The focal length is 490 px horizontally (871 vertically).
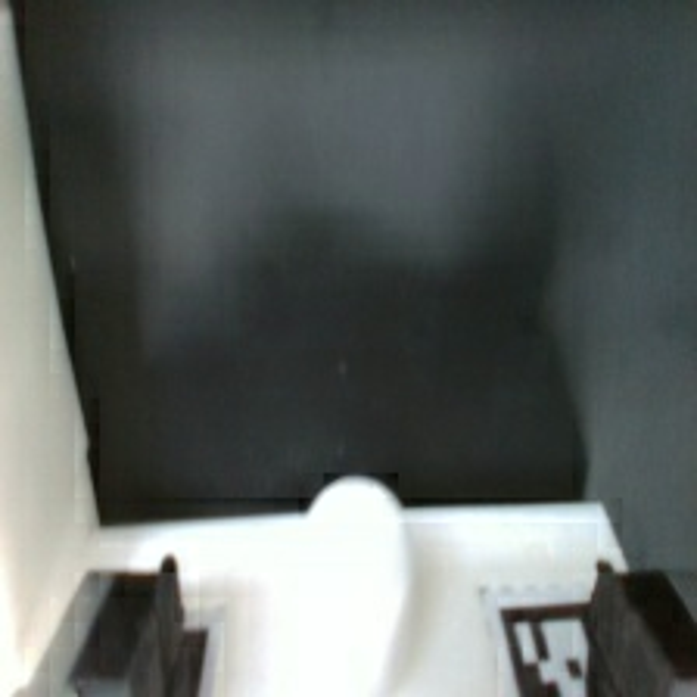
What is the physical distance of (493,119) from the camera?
8.8 centimetres

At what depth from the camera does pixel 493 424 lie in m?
0.11

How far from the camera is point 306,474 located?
110 millimetres

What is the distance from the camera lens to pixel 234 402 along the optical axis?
103 millimetres

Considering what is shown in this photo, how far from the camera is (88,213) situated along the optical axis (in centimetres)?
9.0

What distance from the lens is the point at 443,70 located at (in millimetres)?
85

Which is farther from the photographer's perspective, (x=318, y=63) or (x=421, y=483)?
(x=421, y=483)

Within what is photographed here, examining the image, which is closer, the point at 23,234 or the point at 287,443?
the point at 23,234

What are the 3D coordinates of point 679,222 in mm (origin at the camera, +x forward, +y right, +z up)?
(95, 63, 13)

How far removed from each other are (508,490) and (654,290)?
0.04 metres

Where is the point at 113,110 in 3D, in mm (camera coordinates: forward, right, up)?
(85, -41, 23)

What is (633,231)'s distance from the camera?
9.5 cm

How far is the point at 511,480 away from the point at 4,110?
0.10m

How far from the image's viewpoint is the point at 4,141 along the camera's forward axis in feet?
0.23

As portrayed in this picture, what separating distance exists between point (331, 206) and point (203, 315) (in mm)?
28

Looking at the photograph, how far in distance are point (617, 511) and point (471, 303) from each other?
5.0 cm

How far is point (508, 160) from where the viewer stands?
0.296ft

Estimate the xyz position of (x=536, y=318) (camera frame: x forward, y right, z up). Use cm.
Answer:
(10.0, 3.7, 0.3)

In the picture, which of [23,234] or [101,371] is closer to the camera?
[23,234]
